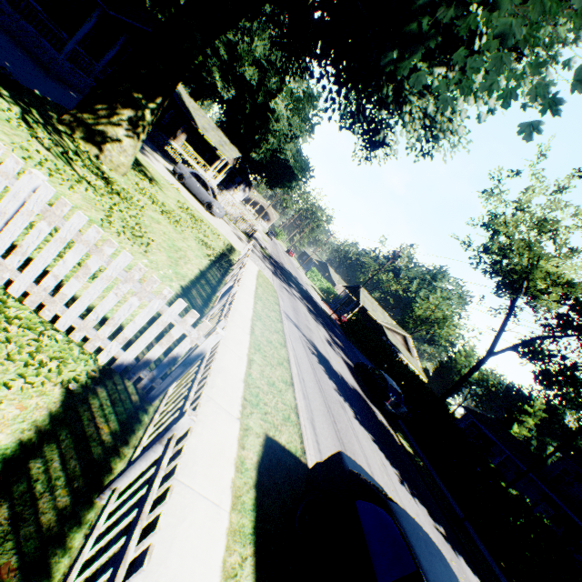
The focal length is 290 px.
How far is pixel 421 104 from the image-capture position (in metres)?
11.0

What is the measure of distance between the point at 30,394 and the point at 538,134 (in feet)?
28.5

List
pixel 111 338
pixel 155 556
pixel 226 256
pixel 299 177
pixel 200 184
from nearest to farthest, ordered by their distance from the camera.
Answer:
pixel 155 556 → pixel 111 338 → pixel 226 256 → pixel 200 184 → pixel 299 177

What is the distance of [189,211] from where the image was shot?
681 inches

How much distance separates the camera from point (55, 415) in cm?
314

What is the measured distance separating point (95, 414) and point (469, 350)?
3446 inches

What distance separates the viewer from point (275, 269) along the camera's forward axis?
2986 centimetres

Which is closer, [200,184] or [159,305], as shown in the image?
[159,305]

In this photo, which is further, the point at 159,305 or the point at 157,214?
the point at 157,214

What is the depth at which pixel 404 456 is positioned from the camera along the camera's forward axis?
548 inches

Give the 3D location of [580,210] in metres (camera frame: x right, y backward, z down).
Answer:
(17.64, -17.72, -4.90)

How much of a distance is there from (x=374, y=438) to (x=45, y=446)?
1183 cm

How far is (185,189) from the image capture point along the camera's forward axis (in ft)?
73.0

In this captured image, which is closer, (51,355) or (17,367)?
(17,367)

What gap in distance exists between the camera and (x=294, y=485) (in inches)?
209

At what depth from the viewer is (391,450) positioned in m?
12.8

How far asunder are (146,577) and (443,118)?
13048 millimetres

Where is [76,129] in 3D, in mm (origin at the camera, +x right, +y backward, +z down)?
(-7871, -10695, -5933)

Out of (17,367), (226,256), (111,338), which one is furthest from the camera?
(226,256)

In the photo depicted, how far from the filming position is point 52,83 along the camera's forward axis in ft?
46.8

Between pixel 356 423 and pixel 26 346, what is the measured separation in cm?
1104

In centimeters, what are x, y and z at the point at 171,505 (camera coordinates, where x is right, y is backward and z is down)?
(-135, -329, 242)

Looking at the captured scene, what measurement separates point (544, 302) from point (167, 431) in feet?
75.6
